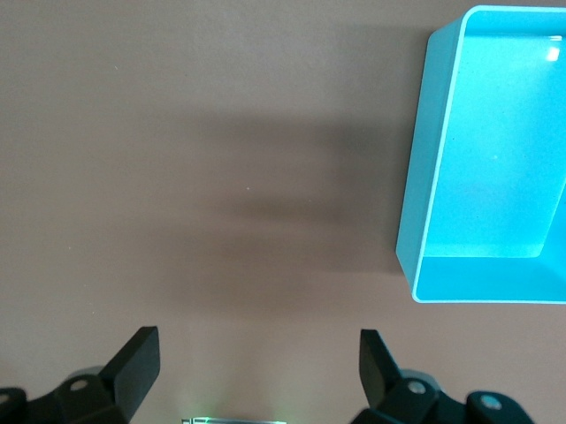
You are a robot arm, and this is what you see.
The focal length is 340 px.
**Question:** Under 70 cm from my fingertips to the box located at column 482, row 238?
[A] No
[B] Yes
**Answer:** B

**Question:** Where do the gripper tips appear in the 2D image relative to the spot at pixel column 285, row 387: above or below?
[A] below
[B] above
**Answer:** B

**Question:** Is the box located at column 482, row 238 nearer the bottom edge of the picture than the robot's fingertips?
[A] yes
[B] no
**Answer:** B

